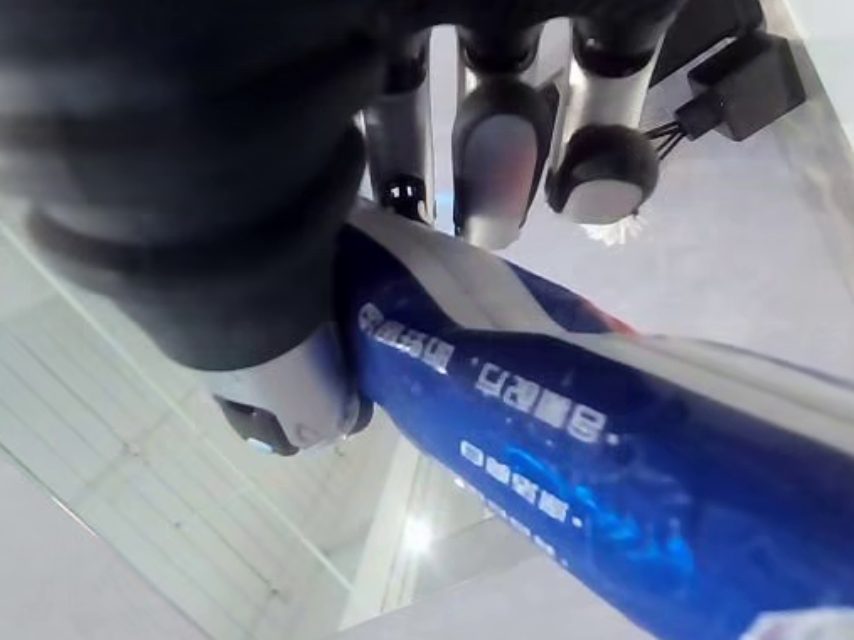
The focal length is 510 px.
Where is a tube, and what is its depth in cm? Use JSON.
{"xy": [598, 457], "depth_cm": 6.3}
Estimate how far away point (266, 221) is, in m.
0.065
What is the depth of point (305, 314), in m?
0.080
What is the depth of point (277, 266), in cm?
7.0
